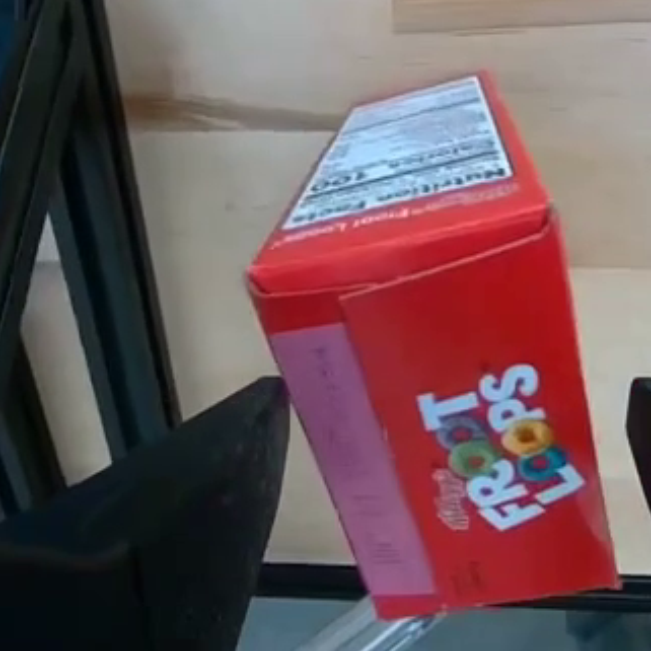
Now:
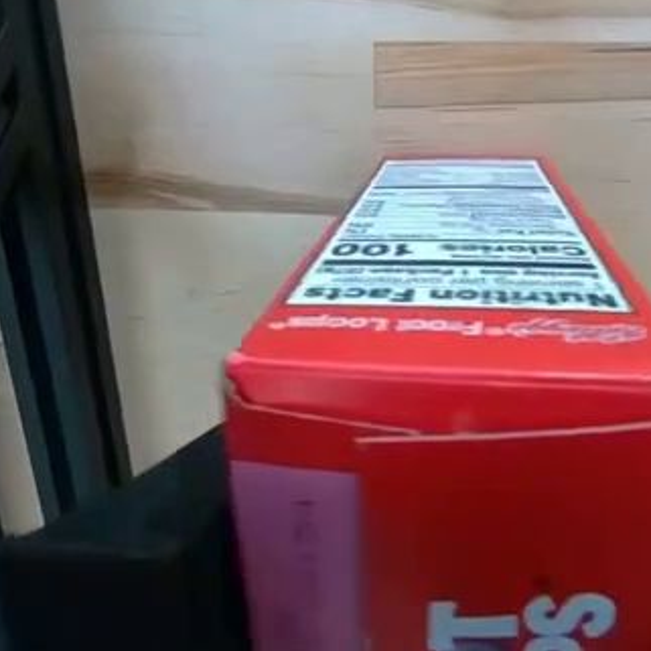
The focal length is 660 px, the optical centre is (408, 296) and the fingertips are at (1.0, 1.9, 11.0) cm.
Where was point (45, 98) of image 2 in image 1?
[89, 30]
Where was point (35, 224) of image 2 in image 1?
[87, 147]
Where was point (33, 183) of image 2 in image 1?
[85, 109]
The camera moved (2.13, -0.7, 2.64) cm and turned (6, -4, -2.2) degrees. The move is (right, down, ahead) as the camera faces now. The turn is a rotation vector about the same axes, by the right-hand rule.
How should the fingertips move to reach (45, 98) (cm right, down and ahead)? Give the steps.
Match in image 1: (89, 30)
Lens distortion: small
With the camera's turn undone = (89, 30) rotated by (-6, 4, 2.2) degrees = (163, 104)
Disparity in x = 163 - 45 = 118 px
Pixels from centre = 163 - 408 = -245 px
Depth = (focal length · move right - pixels from centre · move ahead) / disparity = (660 · 2.13 - (-245) · 2.64) / 118 = (1405.8 - (-646.8)) / 118 = 2052.6 / 118 = 17.4 cm
Right of the camera = (x - centre x) · depth / focal length = (45 - 408) · 17.4 / 660 = -9.6 cm
Down from the camera = (y - centre y) · depth / focal length = (98 - 296) · 17.4 / 660 = -5.2 cm
From the fingertips = (right, down, depth) - fingertips = (-9.6, -5.2, 17.4) - (1.0, 1.9, 11.0) = (-10.6, -7.1, 6.4) cm
Between the fingers? no
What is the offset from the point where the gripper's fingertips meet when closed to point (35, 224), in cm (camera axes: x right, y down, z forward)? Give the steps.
Match in image 1: (87, 147)
Lens distortion: small
With the camera's turn undone = (87, 147) rotated by (-6, 4, 2.2) degrees = (152, 211)
Disparity in x = 152 - 35 = 117 px
Pixels from centre = 152 - 408 = -256 px
Depth = (focal length · move right - pixels from centre · move ahead) / disparity = (660 · 2.13 - (-256) · 2.64) / 117 = (1405.8 - (-675.84)) / 117 = 2081.64 / 117 = 17.8 cm
Right of the camera = (x - centre x) · depth / focal length = (35 - 408) · 17.8 / 660 = -10.1 cm
Down from the camera = (y - centre y) · depth / focal length = (224 - 296) · 17.8 / 660 = -1.9 cm
From the fingertips = (right, down, depth) - fingertips = (-10.1, -1.9, 17.8) - (1.0, 1.9, 11.0) = (-11.1, -3.8, 6.8) cm
Between the fingers? no
